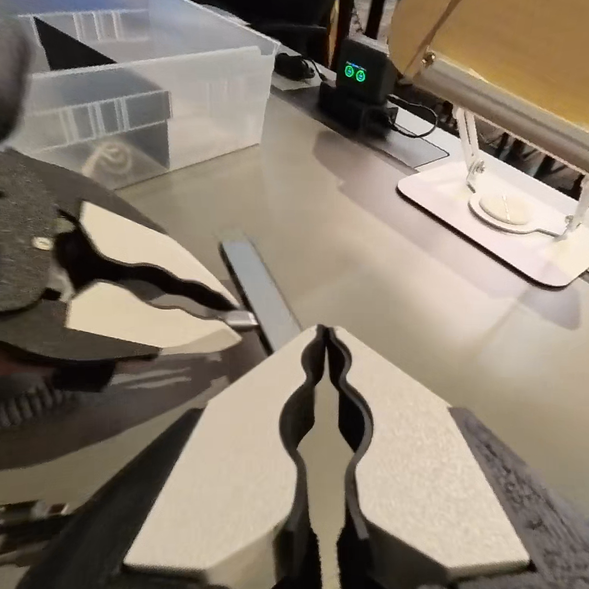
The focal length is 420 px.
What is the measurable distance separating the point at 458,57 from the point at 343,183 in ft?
0.523

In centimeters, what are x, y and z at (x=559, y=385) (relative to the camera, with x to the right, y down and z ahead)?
(21.1, 7.4, 30.8)

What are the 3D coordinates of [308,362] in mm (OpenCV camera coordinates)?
(4, 20, 114)

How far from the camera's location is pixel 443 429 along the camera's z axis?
0.083 metres

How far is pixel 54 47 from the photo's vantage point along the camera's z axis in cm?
51.7

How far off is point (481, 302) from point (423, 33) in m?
0.259

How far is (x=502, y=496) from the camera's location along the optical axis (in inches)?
2.60

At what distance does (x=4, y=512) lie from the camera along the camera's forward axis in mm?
200

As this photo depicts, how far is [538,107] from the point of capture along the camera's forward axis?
1.144ft

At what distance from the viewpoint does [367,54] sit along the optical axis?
0.616 m

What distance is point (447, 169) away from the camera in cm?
57.5

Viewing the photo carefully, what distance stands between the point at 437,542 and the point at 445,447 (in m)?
0.022

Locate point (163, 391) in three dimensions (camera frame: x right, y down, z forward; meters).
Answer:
(-0.081, 0.064, 0.268)

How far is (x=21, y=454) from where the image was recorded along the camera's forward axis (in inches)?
8.97

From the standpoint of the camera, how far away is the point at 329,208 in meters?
0.467
